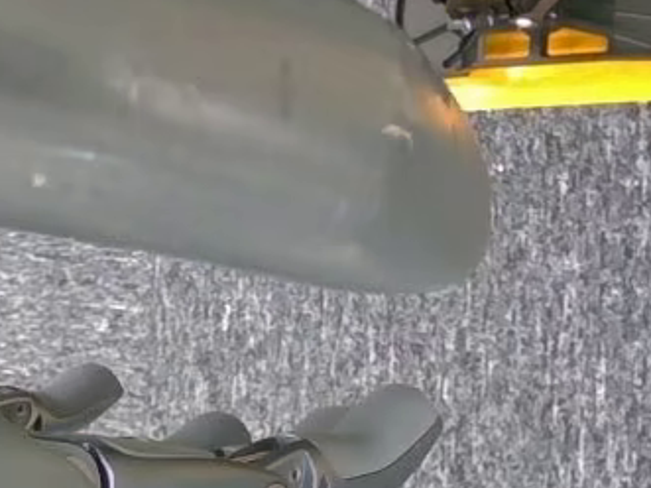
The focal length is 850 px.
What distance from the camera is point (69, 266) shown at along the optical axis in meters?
0.861

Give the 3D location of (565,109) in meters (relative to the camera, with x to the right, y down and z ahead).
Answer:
(0.172, -0.099, 0.643)

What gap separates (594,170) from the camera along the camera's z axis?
24.84 inches

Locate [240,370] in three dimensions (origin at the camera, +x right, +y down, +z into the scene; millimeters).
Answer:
(-77, 113, 761)

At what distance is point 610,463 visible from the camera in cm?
61.6

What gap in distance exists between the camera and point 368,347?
0.705 meters

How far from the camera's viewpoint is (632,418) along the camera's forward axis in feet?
2.007

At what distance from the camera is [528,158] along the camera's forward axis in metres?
0.653

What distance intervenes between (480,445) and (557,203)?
0.188 meters

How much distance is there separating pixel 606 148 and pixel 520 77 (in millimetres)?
83

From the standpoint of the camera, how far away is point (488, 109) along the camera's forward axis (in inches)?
26.28

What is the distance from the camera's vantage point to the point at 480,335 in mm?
663

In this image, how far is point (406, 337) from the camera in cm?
69.1

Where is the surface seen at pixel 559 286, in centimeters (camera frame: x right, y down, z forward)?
(16.5, 3.0, 63.8)
